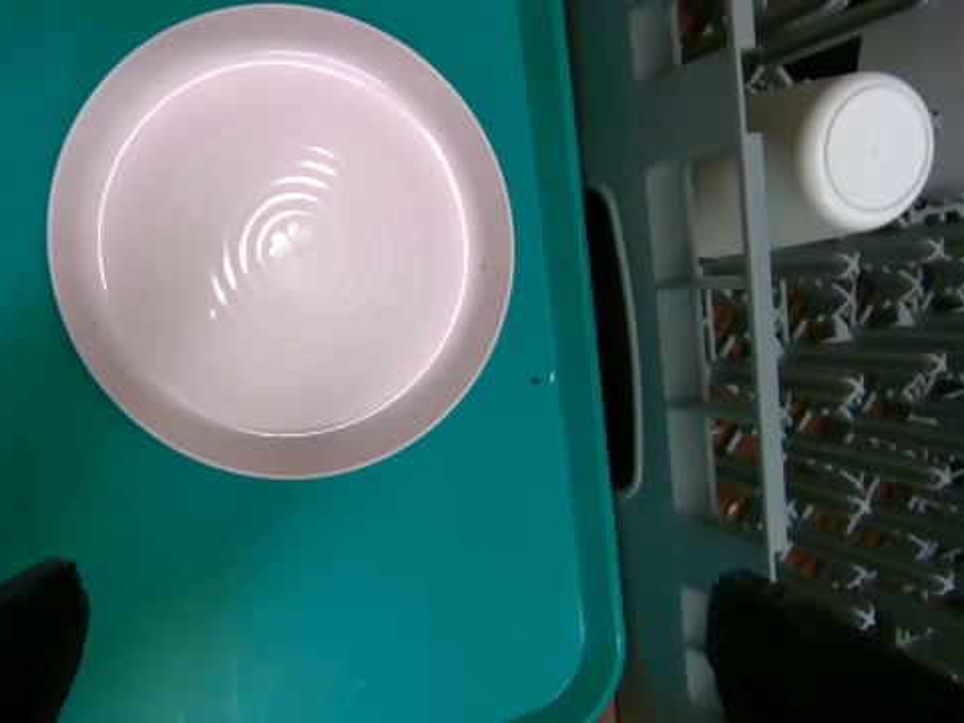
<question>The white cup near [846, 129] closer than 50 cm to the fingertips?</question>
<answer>yes</answer>
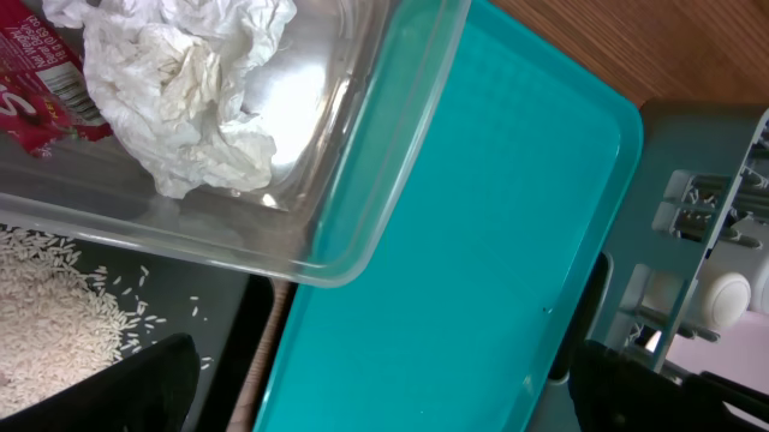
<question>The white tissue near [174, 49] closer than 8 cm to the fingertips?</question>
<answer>no</answer>
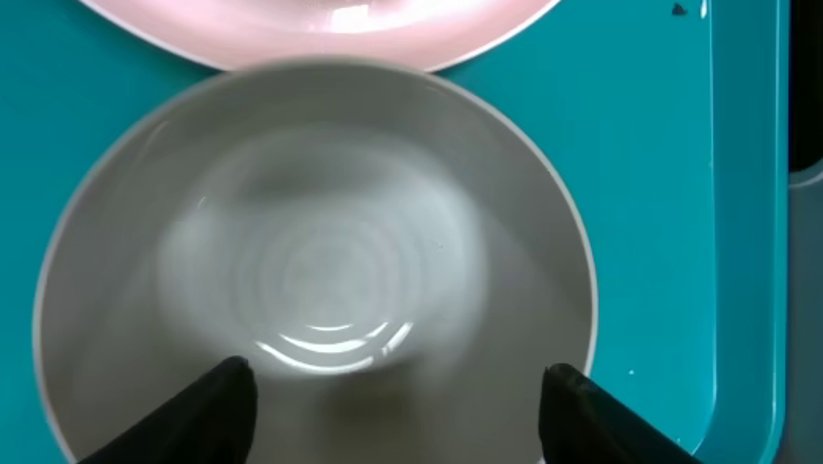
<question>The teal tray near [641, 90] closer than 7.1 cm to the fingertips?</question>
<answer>no</answer>
